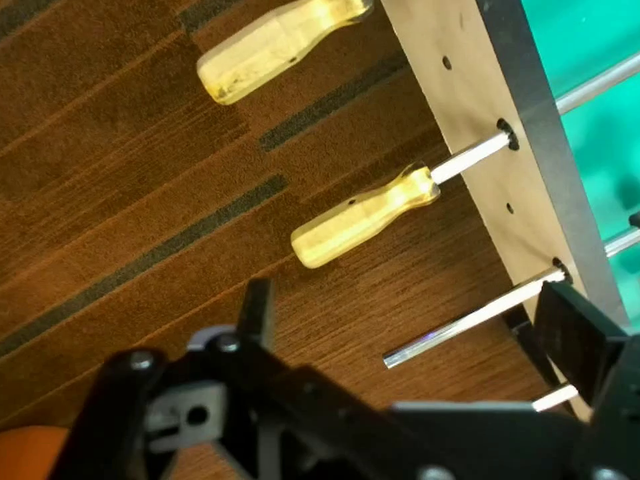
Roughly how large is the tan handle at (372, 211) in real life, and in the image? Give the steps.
True size: about 12.3 cm
Endpoints: (297, 253), (431, 179)
Size in the image = sqrt((431 - 297)^2 + (253 - 179)^2) = 153 px
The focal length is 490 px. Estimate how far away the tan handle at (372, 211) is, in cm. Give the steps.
Distance from the camera = focal length * true size / size in the image = 490 * 12.3 / 153 = 39.4 cm
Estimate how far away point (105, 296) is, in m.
1.262
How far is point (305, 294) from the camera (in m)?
1.328
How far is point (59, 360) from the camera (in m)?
1.335
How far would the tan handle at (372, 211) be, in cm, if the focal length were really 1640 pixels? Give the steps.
Distance from the camera = focal length * true size / size in the image = 1640 * 12.3 / 153 = 131.8 cm
